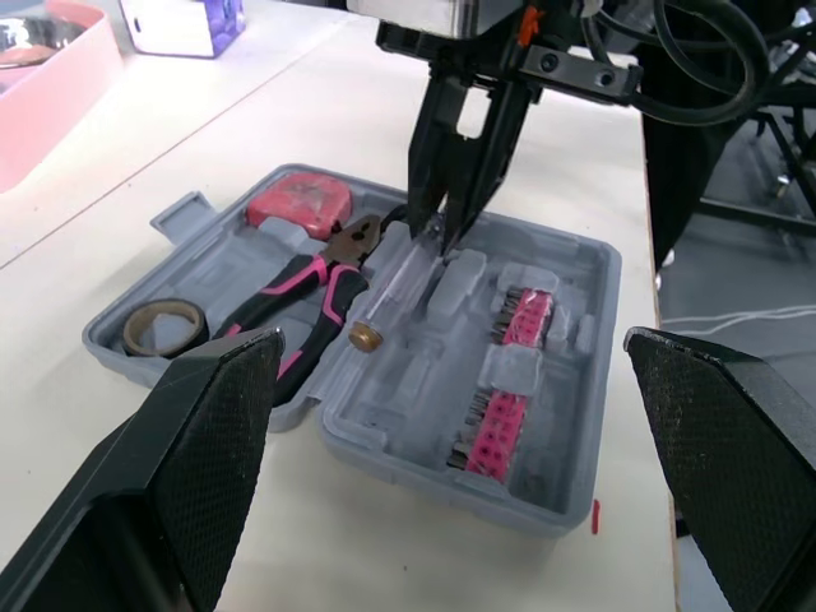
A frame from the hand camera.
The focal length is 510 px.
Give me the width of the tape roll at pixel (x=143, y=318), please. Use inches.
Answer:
1.6
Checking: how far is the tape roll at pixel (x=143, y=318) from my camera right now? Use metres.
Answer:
0.262
